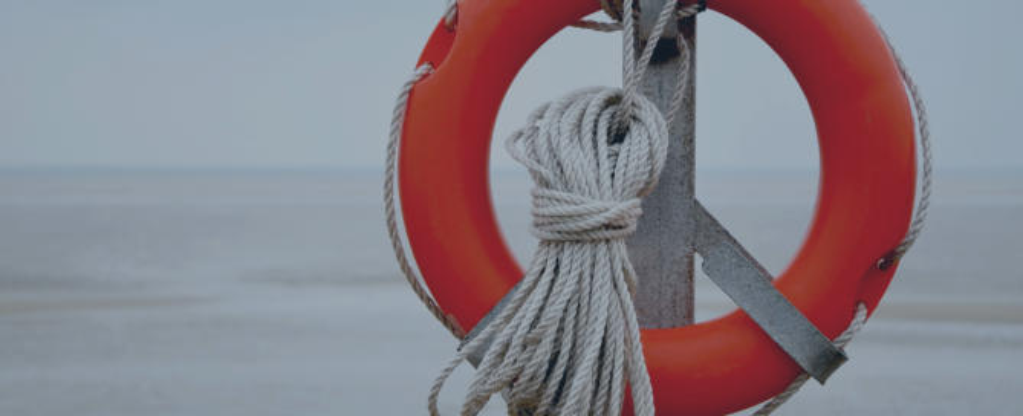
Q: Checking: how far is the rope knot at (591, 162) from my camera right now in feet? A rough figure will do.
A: 5 feet
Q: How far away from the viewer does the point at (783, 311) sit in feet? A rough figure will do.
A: 6 feet
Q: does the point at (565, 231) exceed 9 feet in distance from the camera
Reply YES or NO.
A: NO
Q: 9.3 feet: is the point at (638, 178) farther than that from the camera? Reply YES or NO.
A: NO
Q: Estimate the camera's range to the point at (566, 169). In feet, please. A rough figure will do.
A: 5 feet
